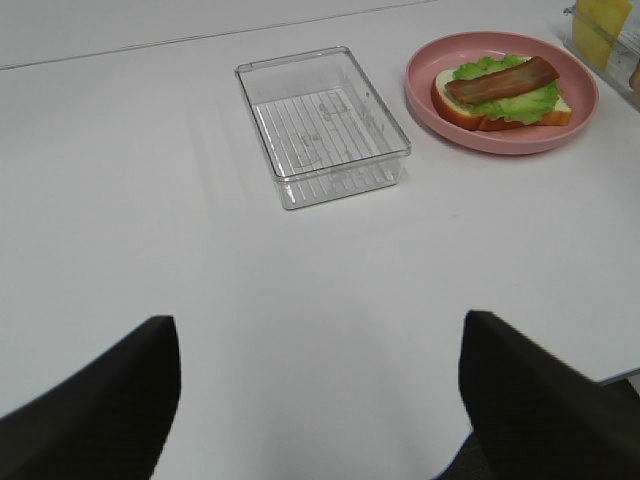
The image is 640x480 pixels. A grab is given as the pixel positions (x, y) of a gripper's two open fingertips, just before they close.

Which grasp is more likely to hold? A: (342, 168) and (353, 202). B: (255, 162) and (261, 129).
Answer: A

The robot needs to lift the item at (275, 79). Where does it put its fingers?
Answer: [[345, 112], [392, 108]]

